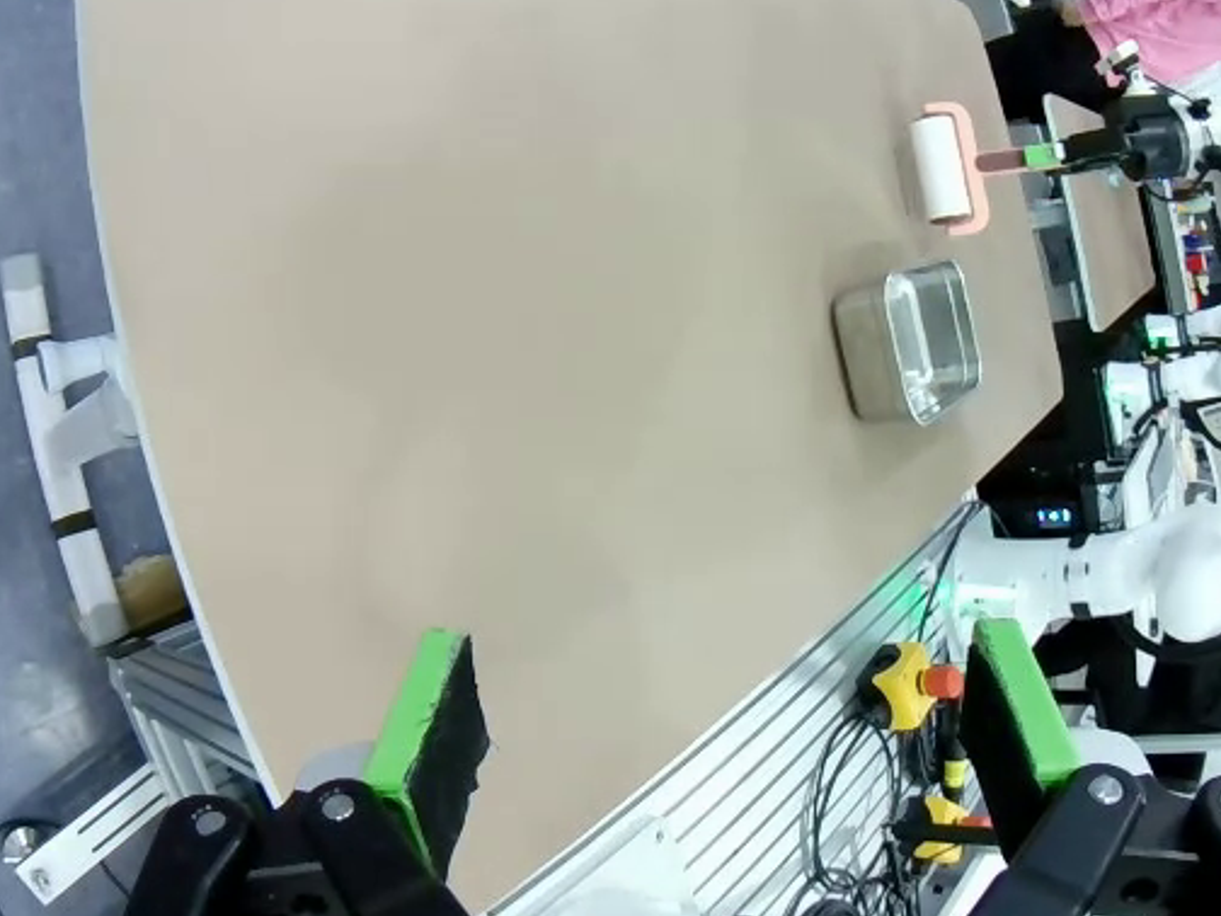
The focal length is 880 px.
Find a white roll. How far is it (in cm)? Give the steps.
Location: (936, 146)
Edge pixels: (931, 117), (951, 222)
Size in the image = √((951 - 931)² + (222 - 117)²) = 107 px
True size ≈ 10.6 cm
Depth = focal length · true size / size in the image = 880 · 10.6 / 107 = 87.2 cm
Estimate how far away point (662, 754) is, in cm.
48.2
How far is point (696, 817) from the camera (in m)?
0.71
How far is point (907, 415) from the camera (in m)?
0.68
